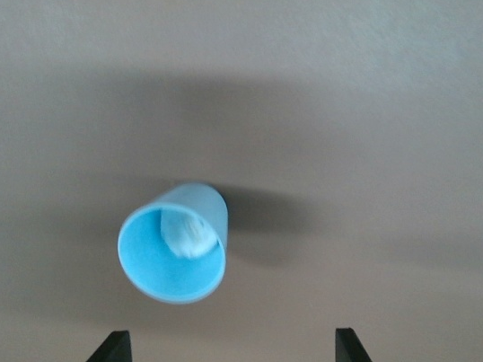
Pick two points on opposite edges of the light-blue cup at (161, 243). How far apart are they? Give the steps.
Actual size ≈ 8.0 cm
Edges: (118, 243), (226, 243)
Apparent size = 226 − 118 = 108 px
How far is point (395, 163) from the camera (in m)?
0.293
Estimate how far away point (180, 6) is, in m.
0.265
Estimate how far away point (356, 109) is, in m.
0.280
